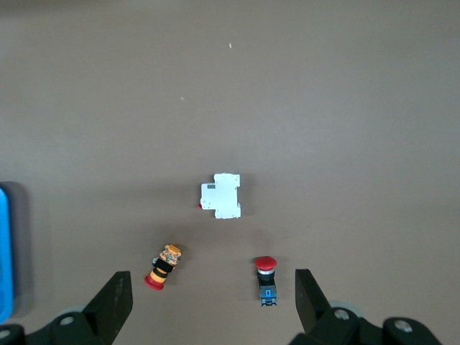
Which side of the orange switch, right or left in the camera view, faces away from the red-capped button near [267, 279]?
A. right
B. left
B. left
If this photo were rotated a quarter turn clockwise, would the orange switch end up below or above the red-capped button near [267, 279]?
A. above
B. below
A. above
